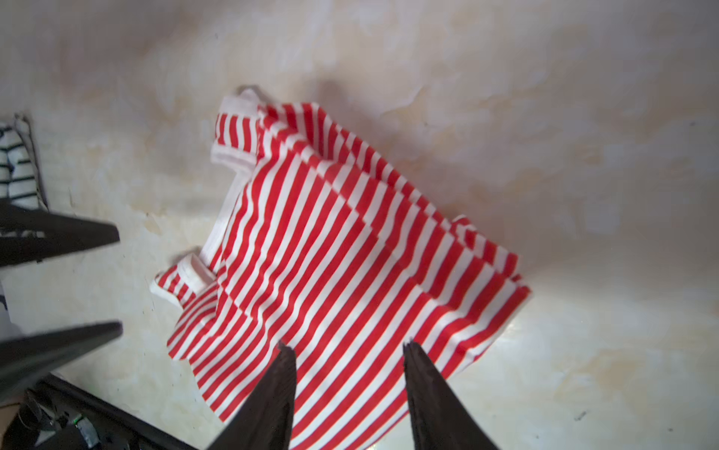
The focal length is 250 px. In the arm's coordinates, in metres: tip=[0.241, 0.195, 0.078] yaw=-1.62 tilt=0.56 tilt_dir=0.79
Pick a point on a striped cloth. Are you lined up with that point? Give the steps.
Striped cloth: pixel (350, 253)
Where the gripper would land: (384, 304)
Offset right in the picture ~ -0.020 m
Offset up in the picture ~ 0.024 m
Picture right, in the arm's axes = (cos(yaw), sin(yaw)) = (cos(-1.62), sin(-1.62)) = (-0.049, -0.999)
Picture up, in the arm's axes = (-sin(yaw), cos(yaw)) = (0.999, -0.049)
Move = offset right * picture right + offset up * picture up = -0.020 * (-0.049, -0.999) + 0.024 * (0.999, -0.049) = (0.025, 0.019) m
Goal = tip + move = (0.241, 0.195) + (0.025, 0.019) = (0.266, 0.214) m
Distance to move = sqrt(0.025**2 + 0.019**2) = 0.031 m
Lined up (within 0.02 m)? 0.031 >= 0.02, so no
